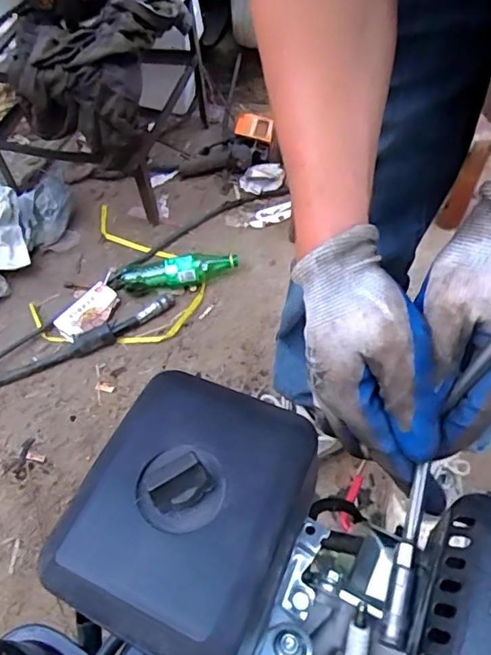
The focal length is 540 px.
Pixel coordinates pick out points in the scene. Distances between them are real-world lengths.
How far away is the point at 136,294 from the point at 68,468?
37.0 centimetres

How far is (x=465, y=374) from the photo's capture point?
12.38 inches

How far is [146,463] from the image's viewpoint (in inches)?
10.00

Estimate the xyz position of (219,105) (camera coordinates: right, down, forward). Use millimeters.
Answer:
(-68, -552, 1326)

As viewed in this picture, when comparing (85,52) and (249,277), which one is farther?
(249,277)

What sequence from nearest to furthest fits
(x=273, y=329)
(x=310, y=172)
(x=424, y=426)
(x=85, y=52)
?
(x=424, y=426) < (x=310, y=172) < (x=85, y=52) < (x=273, y=329)

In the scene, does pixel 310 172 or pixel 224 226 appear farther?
pixel 224 226

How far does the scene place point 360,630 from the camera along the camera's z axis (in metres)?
0.298

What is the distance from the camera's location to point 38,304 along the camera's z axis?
1.101 meters

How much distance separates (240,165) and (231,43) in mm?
320

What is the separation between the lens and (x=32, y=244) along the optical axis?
1.143 metres

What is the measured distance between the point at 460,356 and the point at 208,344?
718 mm

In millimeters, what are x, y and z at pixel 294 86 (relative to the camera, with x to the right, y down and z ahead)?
(29, -149, 333)

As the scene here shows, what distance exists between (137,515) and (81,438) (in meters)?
0.728

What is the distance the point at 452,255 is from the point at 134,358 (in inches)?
30.37

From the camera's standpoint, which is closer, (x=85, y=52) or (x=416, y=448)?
(x=416, y=448)

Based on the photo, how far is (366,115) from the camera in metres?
0.339

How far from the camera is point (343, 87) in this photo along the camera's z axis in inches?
13.07

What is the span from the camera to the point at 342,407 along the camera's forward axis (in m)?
0.320

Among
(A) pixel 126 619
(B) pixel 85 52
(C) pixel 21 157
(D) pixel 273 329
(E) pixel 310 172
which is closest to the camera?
(A) pixel 126 619

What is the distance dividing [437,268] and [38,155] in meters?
1.246

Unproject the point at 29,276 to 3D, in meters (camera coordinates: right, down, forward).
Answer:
(-0.474, -0.112, 1.136)

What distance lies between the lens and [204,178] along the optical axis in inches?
48.71
